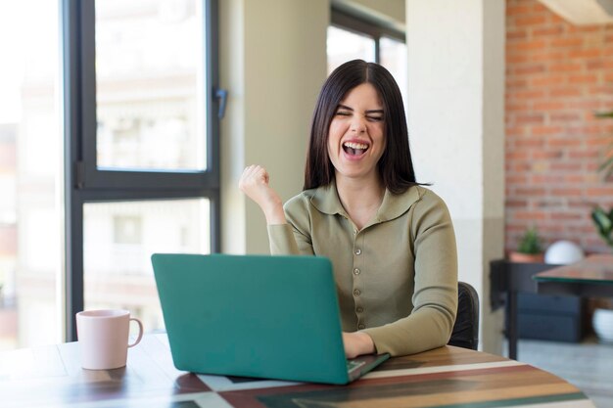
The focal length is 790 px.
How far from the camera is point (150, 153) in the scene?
3318mm

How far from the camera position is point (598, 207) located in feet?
15.6

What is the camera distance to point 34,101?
2783 mm

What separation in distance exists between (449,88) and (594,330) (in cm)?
236

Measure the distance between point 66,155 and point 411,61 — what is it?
1.61 m

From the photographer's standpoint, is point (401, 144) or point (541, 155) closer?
point (401, 144)

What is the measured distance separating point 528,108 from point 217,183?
99.8 inches

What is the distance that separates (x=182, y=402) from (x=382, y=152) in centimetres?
81

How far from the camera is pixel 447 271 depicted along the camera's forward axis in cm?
154

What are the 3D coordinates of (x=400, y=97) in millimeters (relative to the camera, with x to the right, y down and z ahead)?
(200, -228, 1698)

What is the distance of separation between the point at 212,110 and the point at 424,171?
994 millimetres

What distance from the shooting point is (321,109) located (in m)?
1.72

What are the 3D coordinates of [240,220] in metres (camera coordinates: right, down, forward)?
(-0.30, 0.07, 3.57)

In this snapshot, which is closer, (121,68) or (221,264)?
(221,264)

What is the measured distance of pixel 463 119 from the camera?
11.5ft

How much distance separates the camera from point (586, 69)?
508 centimetres

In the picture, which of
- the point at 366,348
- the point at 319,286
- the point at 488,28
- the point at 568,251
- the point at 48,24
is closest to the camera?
the point at 319,286

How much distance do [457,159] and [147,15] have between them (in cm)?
147

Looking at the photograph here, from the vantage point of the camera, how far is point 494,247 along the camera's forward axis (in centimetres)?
367

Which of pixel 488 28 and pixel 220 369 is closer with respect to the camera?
pixel 220 369

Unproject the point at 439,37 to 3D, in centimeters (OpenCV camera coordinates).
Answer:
(59, -74, 354)

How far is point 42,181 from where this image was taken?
282 cm

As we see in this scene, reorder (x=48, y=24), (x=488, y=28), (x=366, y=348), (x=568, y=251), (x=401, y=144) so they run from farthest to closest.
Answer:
(x=568, y=251) → (x=488, y=28) → (x=48, y=24) → (x=401, y=144) → (x=366, y=348)
